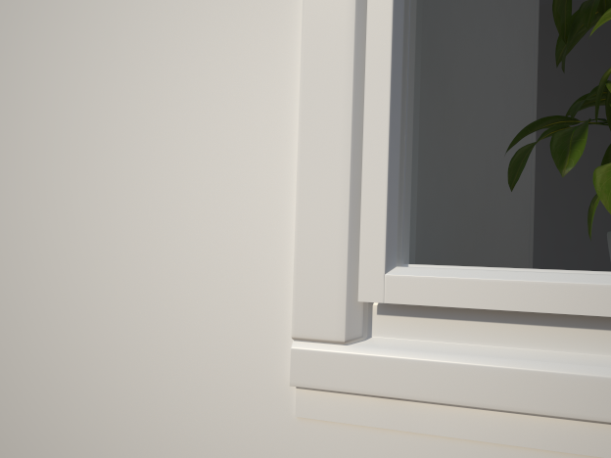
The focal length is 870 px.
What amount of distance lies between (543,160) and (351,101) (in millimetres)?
5199

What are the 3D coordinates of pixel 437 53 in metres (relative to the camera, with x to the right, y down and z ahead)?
(0.14, -0.18, 0.89)

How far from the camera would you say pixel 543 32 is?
5.56 meters

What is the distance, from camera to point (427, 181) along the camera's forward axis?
2.86 feet

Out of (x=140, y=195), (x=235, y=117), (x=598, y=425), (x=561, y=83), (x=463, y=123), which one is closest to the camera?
(x=598, y=425)

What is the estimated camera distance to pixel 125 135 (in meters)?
0.67

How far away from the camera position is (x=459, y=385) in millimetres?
524

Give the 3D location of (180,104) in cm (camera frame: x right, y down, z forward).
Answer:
(-9, -9, 65)

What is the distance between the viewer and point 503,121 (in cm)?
109

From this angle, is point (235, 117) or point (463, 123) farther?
point (463, 123)

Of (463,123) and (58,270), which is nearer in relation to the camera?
(58,270)

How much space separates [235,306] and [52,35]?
281 millimetres

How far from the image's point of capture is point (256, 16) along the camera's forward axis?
0.62 metres

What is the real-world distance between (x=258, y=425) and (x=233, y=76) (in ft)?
0.81

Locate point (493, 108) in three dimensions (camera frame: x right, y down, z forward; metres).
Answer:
(0.23, -0.15, 1.06)

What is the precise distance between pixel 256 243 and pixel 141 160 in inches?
4.8

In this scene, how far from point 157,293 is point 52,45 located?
0.23m

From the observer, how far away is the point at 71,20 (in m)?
0.71

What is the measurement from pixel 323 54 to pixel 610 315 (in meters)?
0.25

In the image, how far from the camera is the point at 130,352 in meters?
0.66

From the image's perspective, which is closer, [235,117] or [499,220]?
[235,117]

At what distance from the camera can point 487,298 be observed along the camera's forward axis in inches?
20.4

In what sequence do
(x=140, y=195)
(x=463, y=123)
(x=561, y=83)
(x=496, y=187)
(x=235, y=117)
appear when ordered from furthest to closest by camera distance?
(x=561, y=83), (x=496, y=187), (x=463, y=123), (x=140, y=195), (x=235, y=117)
